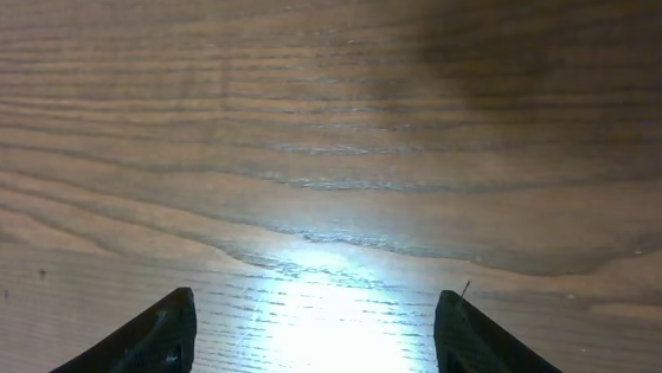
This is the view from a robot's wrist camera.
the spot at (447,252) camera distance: 17.6 centimetres.
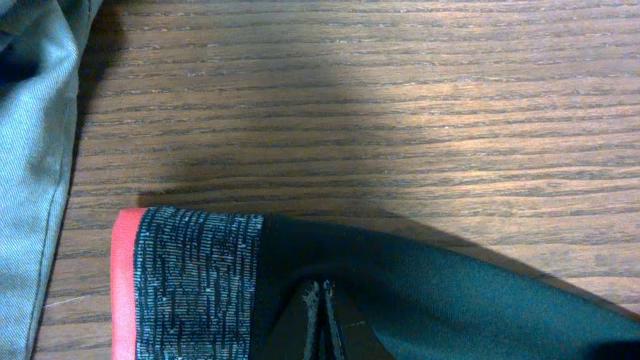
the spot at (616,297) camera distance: 12.9 centimetres.
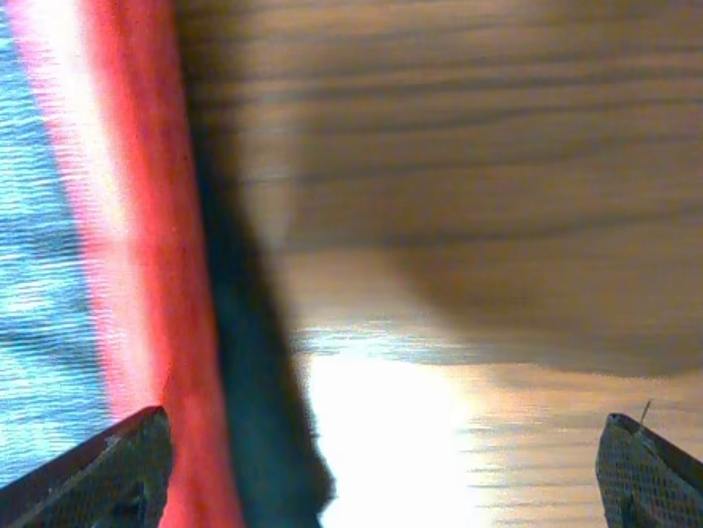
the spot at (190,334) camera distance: 12.9 centimetres.
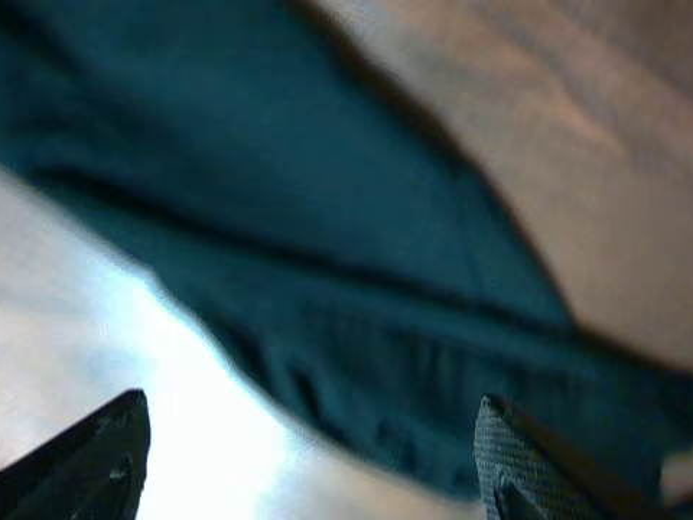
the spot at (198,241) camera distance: 19.6 centimetres.
